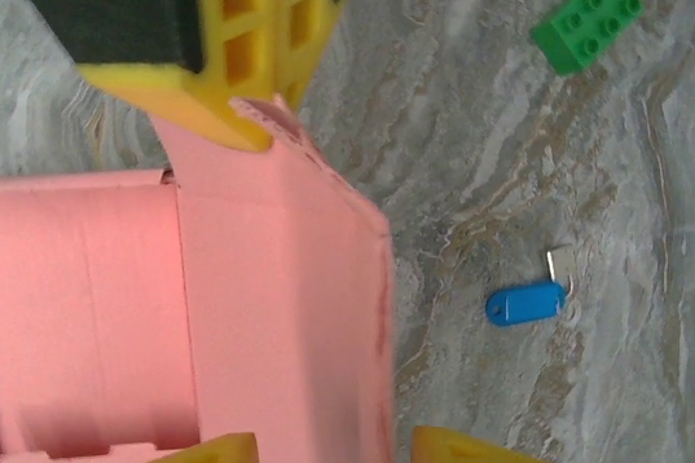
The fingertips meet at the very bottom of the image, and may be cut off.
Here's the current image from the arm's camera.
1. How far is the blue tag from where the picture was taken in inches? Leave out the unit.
11.5
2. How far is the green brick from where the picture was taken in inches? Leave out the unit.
10.3
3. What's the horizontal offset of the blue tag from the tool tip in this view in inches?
right: 4.6
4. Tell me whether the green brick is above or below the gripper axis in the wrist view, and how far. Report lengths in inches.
up: 3.2
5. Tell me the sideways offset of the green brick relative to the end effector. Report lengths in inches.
right: 5.6
